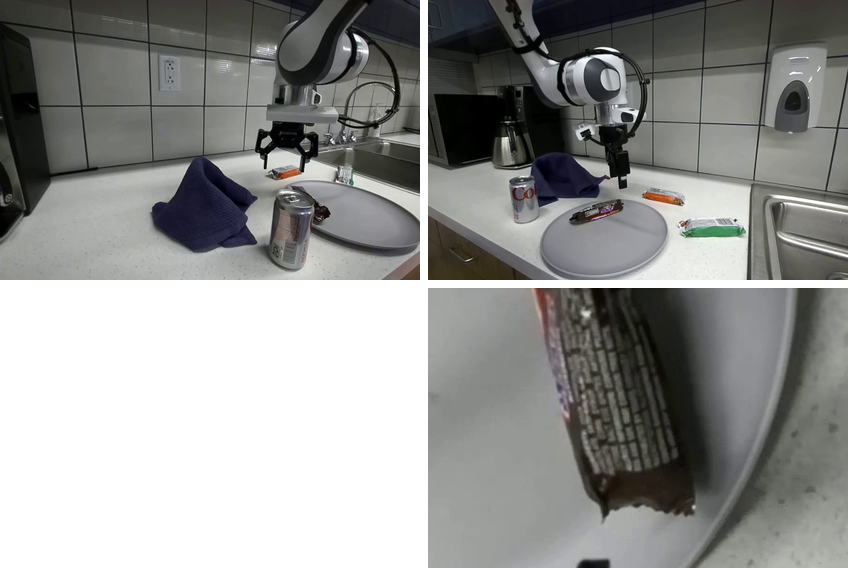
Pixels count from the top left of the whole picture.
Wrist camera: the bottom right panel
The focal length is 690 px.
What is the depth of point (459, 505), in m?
0.215
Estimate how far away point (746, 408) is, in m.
0.193
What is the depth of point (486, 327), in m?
0.195
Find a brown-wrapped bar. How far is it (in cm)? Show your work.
Location: (614, 380)
Edges: (549, 356), (647, 327)
Span in pixels = √((647 - 549)² + (356 - 327)²) = 102 px
Actual span ≈ 2.7 cm
Depth = focal length × actual span / span in pixels = 690 × 2.7 / 102 = 18.3 cm
